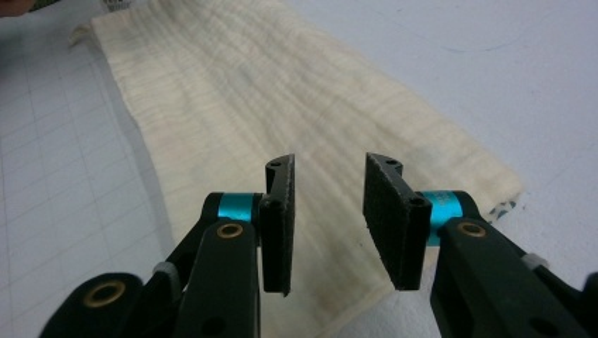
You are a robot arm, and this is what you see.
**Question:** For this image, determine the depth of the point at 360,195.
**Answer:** The depth is 5.6 in.

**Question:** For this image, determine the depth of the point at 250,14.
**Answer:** The depth is 9.2 in.

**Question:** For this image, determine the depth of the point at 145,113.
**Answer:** The depth is 8.0 in.

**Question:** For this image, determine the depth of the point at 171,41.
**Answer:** The depth is 9.7 in.

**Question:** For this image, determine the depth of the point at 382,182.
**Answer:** The depth is 3.4 in.

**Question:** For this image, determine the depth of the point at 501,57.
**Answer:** The depth is 7.3 in.

